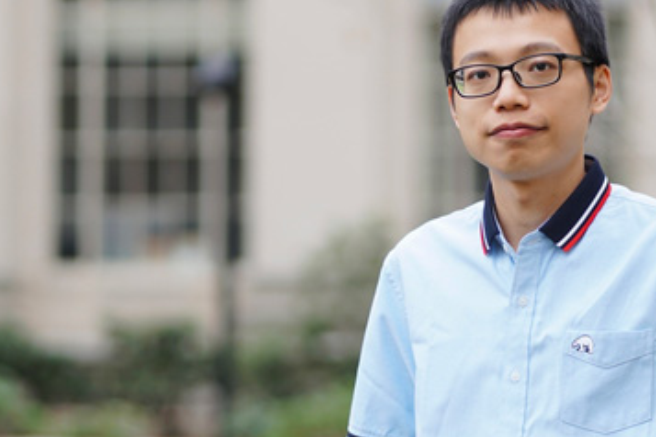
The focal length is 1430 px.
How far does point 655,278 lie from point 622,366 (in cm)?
14

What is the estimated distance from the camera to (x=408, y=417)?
2344 millimetres

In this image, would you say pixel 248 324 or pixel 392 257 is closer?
pixel 392 257

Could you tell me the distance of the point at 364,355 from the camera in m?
2.39

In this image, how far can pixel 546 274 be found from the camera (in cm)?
213

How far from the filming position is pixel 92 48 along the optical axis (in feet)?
55.5

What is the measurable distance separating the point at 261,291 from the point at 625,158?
4.26 m

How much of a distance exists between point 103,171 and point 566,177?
49.6 ft

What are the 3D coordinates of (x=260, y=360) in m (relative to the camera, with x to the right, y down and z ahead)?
(-0.70, 1.46, 14.71)

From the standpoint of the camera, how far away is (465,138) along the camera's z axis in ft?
7.21

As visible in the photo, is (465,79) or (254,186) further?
(254,186)

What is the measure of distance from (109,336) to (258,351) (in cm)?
174

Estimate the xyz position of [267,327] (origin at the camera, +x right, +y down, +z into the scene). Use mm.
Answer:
(-668, 1206, 15787)

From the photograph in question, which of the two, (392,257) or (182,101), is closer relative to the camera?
(392,257)

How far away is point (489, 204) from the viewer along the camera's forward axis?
2.26 metres

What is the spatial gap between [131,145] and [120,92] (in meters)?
0.64

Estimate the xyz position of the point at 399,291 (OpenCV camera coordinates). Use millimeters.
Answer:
(117, 118, 2323)

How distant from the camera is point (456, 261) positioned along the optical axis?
2.25m

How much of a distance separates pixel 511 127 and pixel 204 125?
14677mm

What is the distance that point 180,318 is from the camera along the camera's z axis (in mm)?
15611

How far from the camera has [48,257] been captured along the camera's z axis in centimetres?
1689
